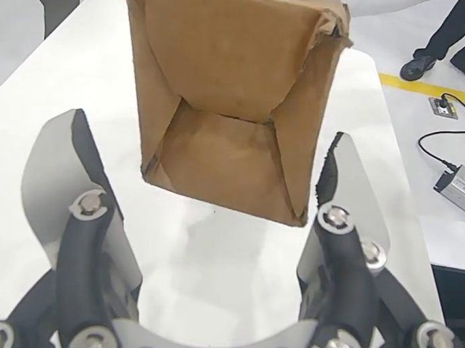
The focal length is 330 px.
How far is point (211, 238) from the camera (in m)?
0.356
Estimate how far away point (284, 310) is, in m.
0.319
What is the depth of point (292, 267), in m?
0.350
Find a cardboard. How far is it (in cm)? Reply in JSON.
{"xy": [233, 66], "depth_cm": 11.2}
